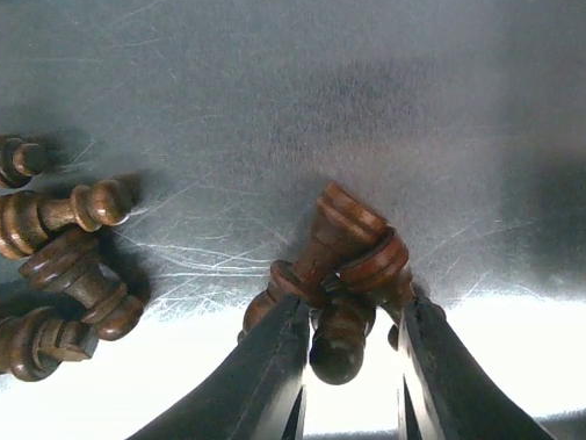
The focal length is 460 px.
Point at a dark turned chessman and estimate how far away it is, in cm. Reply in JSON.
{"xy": [27, 347], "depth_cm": 10.1}
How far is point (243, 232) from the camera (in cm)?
11.2
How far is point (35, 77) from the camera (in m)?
0.109
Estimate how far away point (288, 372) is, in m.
0.071
